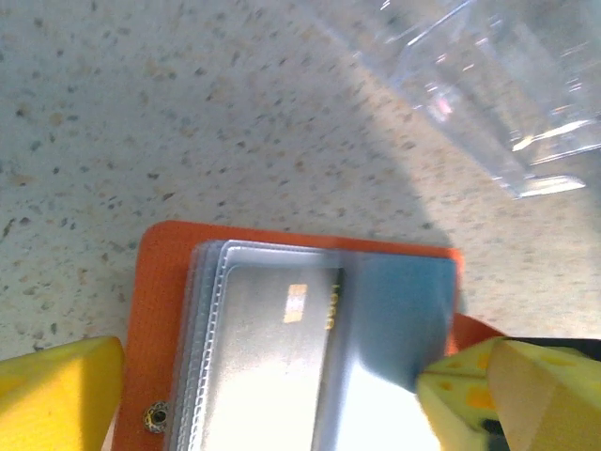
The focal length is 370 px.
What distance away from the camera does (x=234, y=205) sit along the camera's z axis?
0.127 metres

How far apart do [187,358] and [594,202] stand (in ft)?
0.827

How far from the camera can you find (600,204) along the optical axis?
0.749 ft

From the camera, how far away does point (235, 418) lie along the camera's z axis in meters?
0.123

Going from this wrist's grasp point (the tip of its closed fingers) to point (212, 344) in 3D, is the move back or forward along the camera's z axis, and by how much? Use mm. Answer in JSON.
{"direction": "forward", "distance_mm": 22}

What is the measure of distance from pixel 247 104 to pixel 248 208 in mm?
36

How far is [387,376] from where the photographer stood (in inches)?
6.08

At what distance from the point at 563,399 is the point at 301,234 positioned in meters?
0.091

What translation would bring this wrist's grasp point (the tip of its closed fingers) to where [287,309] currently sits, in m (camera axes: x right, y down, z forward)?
(-0.006, -0.005, 0.034)

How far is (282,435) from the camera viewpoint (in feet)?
0.441

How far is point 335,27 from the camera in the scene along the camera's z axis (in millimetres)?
141

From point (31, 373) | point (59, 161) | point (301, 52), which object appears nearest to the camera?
point (31, 373)

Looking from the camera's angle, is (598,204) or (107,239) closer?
(107,239)

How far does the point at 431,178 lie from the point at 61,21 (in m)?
0.147

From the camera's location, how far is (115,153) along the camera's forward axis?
4.33 inches

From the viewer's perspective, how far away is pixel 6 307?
100 millimetres

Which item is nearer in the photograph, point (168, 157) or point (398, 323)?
point (168, 157)

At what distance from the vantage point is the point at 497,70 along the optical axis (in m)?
0.183

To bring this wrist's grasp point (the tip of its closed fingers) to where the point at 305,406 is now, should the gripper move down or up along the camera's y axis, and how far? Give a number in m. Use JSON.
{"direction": "down", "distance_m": 0.035}

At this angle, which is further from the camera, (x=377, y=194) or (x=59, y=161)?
(x=377, y=194)

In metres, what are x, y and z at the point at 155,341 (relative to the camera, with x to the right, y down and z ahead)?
(-0.046, 0.037, 0.116)

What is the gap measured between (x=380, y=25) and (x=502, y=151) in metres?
0.091

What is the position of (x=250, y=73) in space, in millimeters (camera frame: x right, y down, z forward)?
(-18, -53, 127)

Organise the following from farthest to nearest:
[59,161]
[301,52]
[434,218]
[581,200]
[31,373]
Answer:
1. [581,200]
2. [434,218]
3. [301,52]
4. [59,161]
5. [31,373]

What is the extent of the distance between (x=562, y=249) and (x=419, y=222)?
11.3cm

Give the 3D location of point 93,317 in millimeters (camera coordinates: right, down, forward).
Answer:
(-62, 28, 109)

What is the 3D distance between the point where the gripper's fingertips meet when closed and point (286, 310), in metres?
0.035
